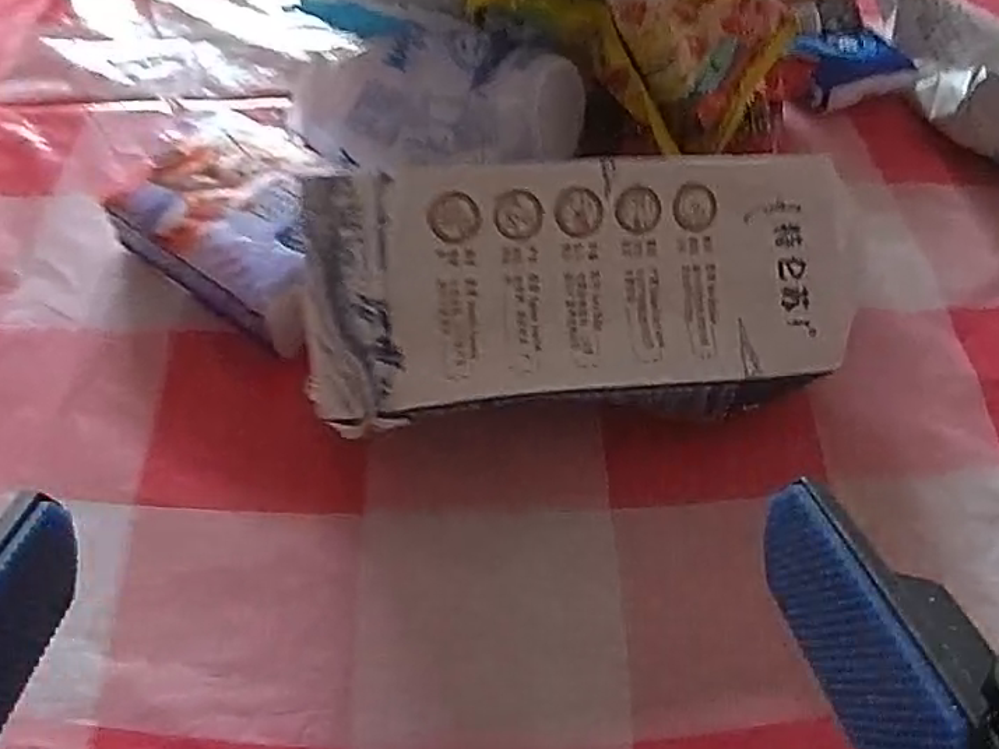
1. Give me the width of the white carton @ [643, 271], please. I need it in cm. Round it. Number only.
5
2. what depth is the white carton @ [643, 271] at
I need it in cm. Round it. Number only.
19
